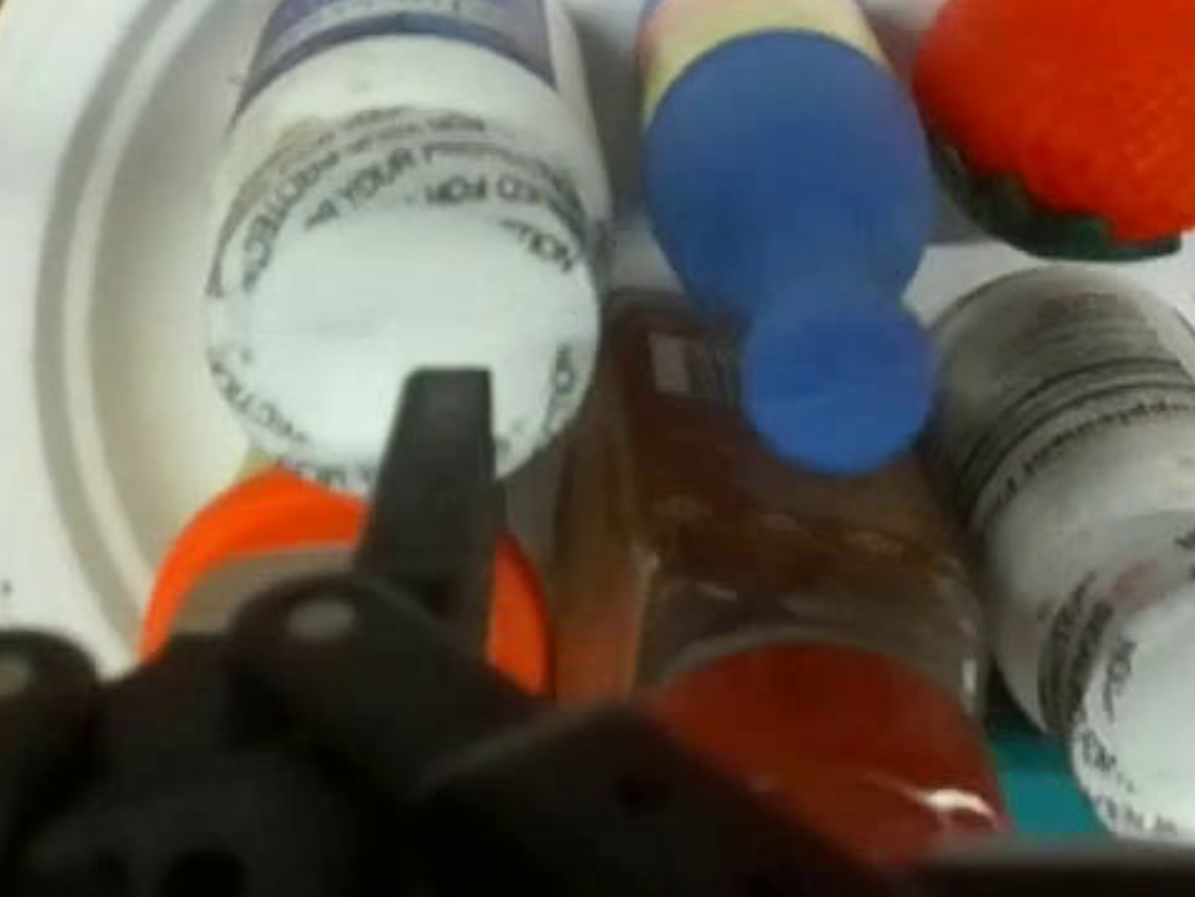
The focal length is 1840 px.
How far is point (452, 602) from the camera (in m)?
0.13
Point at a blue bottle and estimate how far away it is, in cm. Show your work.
Location: (787, 141)
Opposite edges: (671, 265), (922, 139)
Size in the image = sqrt((922 - 671)^2 + (265 - 139)^2) = 281 px
Physical size ≈ 3.1 cm
Depth = focal length * physical size / size in the image = 1840 * 3.1 / 281 = 20.3 cm
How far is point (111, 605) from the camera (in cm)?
26.6
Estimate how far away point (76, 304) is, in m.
0.26
